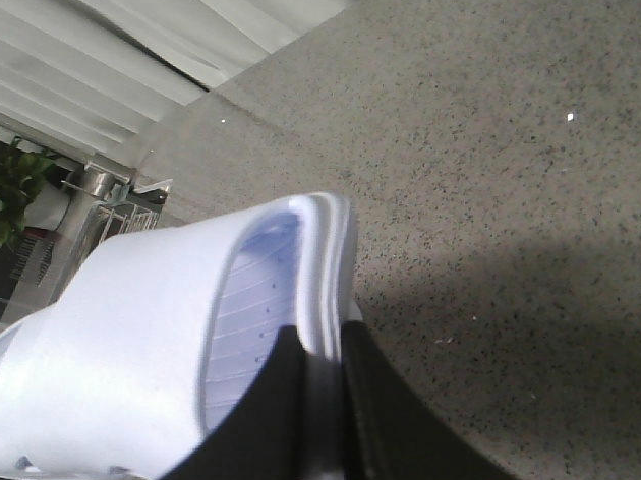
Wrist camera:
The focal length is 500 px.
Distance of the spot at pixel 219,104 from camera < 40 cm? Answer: no
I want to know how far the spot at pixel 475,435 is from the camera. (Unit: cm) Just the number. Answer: 26.5
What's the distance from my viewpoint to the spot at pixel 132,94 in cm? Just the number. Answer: 102.0
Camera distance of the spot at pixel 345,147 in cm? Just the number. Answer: 47.6
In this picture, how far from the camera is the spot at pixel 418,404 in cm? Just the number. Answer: 8.0
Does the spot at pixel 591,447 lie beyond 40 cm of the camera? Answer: no
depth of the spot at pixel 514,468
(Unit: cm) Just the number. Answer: 24.4
